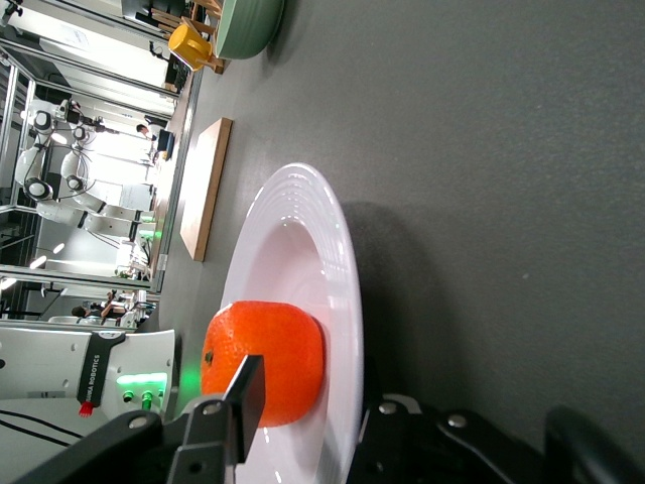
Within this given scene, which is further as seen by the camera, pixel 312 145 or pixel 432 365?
pixel 312 145

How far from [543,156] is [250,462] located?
0.229m

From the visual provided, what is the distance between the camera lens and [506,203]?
129 millimetres

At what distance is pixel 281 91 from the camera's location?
1.289 ft

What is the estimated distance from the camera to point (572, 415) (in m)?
0.099

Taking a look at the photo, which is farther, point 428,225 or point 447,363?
point 428,225

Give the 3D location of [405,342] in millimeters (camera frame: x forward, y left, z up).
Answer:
(161, -33, -41)

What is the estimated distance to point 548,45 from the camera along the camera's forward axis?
124 mm

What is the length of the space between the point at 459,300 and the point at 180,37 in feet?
2.984

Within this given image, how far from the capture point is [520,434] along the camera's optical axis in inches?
4.37

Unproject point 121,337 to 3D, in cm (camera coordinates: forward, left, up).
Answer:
(68.8, 36.3, -16.7)

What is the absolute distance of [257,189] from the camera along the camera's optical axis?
0.415 metres

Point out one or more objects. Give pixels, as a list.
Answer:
- shelving (76, 276)

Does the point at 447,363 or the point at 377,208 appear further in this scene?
the point at 377,208

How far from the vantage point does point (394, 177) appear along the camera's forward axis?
7.46 inches

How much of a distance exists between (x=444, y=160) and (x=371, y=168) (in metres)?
0.057

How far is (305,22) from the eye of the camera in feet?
1.187

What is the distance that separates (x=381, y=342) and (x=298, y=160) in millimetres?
185
